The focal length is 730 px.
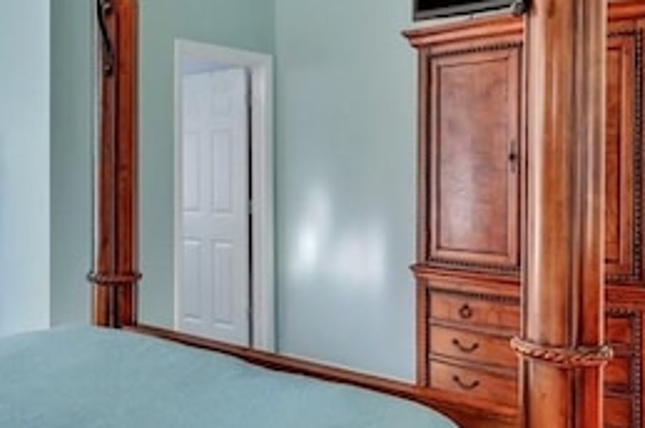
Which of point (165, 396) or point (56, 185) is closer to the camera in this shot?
point (165, 396)

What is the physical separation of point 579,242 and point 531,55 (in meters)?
0.35

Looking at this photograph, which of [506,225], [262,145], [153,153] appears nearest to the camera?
[506,225]

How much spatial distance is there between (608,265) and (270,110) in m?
2.23

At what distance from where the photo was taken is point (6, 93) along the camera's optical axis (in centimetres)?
360

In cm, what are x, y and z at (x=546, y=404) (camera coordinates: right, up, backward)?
(38, -33, -135)

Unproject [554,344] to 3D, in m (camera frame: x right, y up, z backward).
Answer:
(0.39, -0.22, -1.34)

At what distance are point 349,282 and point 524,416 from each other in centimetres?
304

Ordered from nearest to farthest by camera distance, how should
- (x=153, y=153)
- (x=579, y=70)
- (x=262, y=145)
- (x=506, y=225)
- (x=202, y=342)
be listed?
(x=579, y=70)
(x=202, y=342)
(x=506, y=225)
(x=153, y=153)
(x=262, y=145)

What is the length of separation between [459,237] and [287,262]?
5.05 ft

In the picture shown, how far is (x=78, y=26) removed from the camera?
349 cm

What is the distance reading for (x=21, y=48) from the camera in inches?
138

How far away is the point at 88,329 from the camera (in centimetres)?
187

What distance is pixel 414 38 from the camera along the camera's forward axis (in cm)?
351

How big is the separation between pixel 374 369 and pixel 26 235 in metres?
2.12

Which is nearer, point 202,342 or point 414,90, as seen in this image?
point 202,342

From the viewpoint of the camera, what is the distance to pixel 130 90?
2.12m

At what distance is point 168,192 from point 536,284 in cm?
290

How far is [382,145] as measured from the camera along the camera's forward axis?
14.0 ft

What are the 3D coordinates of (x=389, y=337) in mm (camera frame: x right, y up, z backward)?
(358, -694, -4263)

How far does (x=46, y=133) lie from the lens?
3388mm

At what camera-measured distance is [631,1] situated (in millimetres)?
3055
